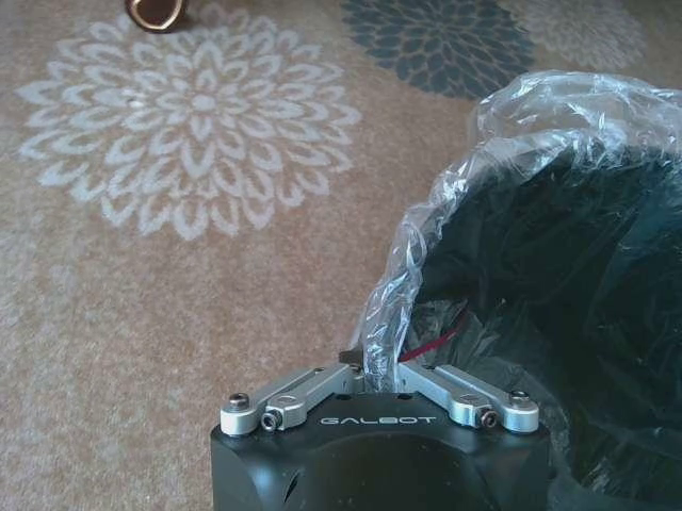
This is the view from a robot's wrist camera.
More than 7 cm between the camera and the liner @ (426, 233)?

yes

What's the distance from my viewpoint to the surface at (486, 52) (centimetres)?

about 77 cm

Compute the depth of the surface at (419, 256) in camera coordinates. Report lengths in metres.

about 0.17 m

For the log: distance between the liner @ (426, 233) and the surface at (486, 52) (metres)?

about 0.74 m

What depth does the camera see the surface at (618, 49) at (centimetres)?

about 86 cm

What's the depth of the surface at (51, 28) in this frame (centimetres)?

about 60 cm

